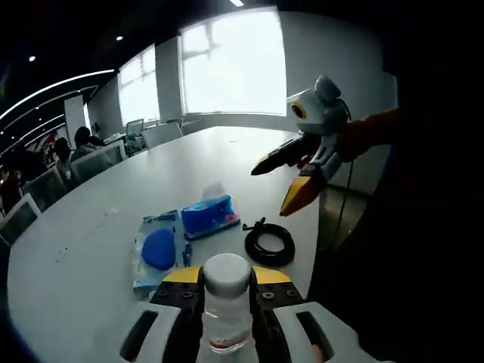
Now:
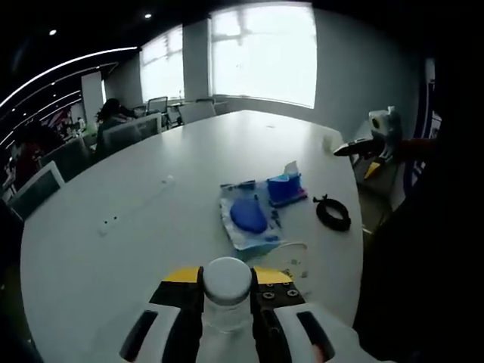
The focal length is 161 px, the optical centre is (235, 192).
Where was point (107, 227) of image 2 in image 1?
[60, 256]
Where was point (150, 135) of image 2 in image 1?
[116, 163]
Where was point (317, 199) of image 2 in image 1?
[248, 226]
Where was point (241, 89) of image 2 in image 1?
[213, 105]
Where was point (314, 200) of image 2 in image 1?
[245, 227]
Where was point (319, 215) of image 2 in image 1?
[247, 247]
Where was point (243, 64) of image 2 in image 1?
[212, 79]
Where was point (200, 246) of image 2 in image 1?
[118, 278]
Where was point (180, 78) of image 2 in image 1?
[155, 99]
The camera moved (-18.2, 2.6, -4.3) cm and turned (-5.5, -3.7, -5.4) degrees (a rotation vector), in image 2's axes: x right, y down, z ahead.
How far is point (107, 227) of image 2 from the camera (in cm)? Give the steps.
Match in image 1: (60, 256)
Lens distortion: too large to triangulate
Estimated depth: about 34.9 cm
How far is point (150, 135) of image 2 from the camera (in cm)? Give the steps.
Match in image 1: (116, 163)
Lens distortion: too large to triangulate
Estimated depth: about 101.1 cm
